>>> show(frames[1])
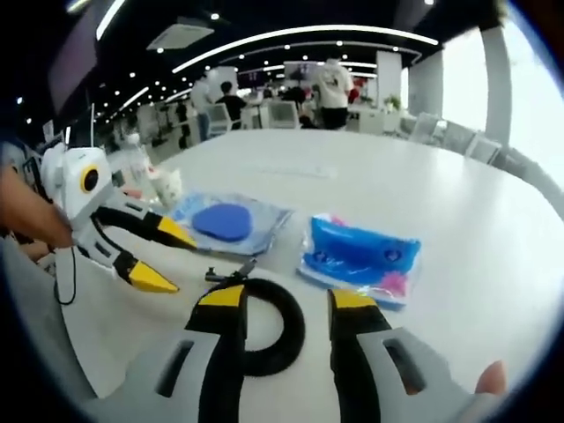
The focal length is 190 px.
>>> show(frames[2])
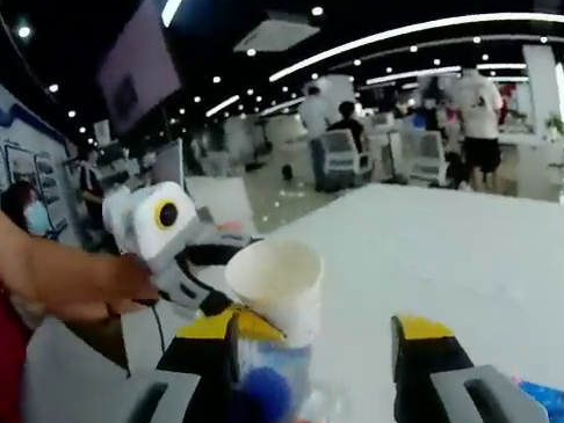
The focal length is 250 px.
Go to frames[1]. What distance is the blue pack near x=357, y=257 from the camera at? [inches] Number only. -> 7.6
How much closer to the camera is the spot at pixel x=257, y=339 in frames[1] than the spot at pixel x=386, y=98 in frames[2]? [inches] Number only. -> 112.1
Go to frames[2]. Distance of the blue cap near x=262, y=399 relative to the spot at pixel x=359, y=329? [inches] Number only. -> 7.9
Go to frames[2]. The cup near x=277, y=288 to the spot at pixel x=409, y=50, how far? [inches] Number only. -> 221.3
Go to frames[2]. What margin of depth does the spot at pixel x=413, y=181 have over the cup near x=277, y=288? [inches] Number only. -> 91.6
